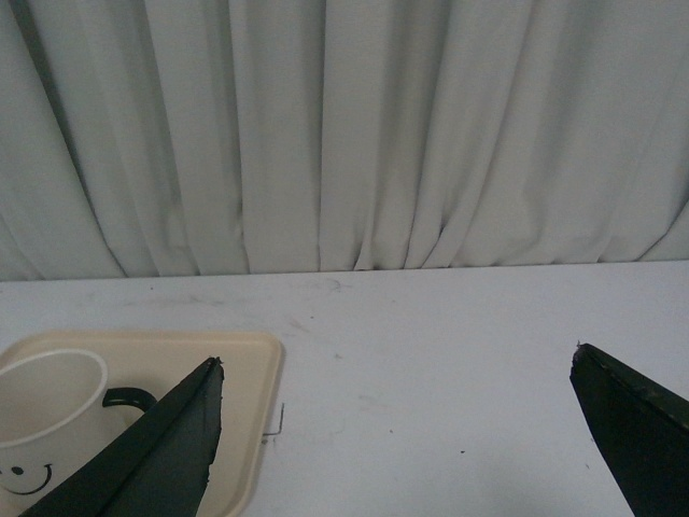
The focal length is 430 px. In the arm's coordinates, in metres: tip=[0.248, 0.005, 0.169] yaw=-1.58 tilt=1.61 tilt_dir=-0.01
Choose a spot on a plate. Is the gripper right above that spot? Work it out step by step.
Plate: at (248, 399)
Where the gripper would land: below the picture
Error right in the picture ≈ -0.107 m
Error up in the picture ≈ 0.232 m
Picture right, in the arm's axes = (cos(yaw), sin(yaw)) = (cos(-1.58), sin(-1.58)) = (-0.009, -1.000)
Picture up, in the arm's axes = (-sin(yaw), cos(yaw)) = (1.000, -0.009)
Move = error right * picture right + error up * picture up = -0.107 * (-0.009, -1.000) + 0.232 * (1.000, -0.009) = (0.233, 0.105) m
Goal = tip + move = (0.248, 0.005) + (0.233, 0.105) = (0.481, 0.110) m
Distance to move = sqrt(0.233^2 + 0.105^2) = 0.256 m
Lined up (within 0.02 m)? 0.256 >= 0.02, so no
